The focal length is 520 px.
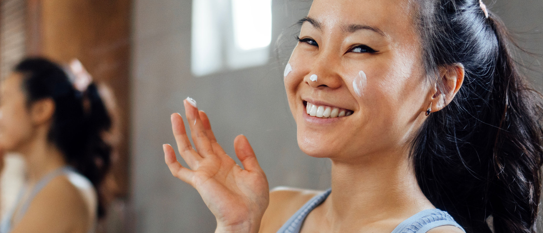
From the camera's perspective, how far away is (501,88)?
2.40 feet

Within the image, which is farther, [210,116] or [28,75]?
[28,75]

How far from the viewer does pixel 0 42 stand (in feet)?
4.55

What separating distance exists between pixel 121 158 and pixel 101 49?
290 millimetres

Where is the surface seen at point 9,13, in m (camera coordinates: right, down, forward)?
(-0.73, -0.29, 1.39)

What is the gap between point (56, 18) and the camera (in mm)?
1370

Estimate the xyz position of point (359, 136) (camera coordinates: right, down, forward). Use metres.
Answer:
(0.11, 0.03, 0.68)

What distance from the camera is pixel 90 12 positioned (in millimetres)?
1345

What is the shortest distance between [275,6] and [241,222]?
0.46 m

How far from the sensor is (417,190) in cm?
74

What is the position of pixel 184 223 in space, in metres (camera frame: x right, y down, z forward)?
(-0.20, 0.24, 1.16)

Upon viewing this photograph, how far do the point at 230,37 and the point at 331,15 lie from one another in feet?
1.46

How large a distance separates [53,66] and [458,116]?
1052mm

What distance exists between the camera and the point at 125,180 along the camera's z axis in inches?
51.0

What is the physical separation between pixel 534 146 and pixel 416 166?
154mm

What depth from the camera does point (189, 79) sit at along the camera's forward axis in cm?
116

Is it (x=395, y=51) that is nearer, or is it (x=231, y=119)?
(x=395, y=51)

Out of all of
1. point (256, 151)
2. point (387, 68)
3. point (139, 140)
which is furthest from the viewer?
point (139, 140)

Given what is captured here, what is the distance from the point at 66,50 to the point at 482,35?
3.46ft

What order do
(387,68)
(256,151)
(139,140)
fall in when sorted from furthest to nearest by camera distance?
(139,140)
(256,151)
(387,68)

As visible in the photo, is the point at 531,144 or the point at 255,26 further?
the point at 255,26

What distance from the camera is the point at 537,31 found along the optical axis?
0.72 meters

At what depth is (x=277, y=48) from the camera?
3.23ft
